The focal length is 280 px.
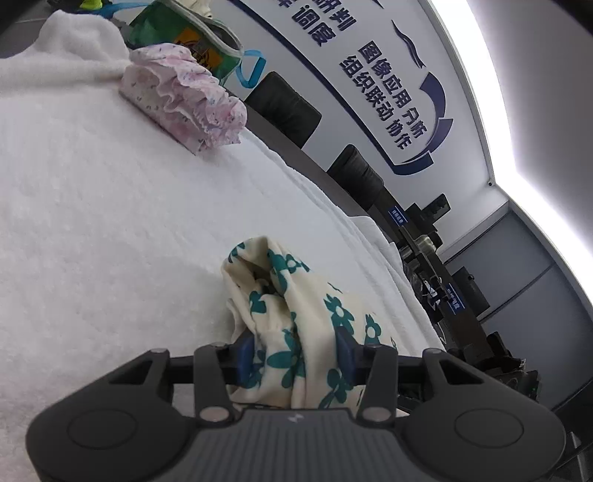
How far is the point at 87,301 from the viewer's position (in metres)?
0.11

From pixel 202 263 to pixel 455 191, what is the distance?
14.351ft

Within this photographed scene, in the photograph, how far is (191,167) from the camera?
0.27 meters

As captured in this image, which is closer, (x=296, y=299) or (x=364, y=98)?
(x=296, y=299)

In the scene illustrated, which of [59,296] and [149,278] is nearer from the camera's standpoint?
[59,296]

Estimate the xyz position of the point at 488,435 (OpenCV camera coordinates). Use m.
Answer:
(0.043, 0.038, 0.043)

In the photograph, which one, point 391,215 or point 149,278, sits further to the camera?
point 391,215

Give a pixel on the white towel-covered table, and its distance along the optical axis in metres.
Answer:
(111, 222), 0.150 metres

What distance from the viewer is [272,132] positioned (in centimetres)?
80.9

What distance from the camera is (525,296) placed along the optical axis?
3.05 metres

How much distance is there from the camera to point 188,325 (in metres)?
0.16

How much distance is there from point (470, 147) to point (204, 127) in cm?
404.1

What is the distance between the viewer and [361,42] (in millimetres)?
1864

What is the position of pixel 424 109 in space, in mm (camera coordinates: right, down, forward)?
(1461, -1828, 2530)

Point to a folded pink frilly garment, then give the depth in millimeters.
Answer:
[182,96], 243 millimeters

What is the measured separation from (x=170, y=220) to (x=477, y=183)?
4.71m

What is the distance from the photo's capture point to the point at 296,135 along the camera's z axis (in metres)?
1.55

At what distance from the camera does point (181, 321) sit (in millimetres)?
154

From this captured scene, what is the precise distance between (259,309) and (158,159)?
0.20 metres
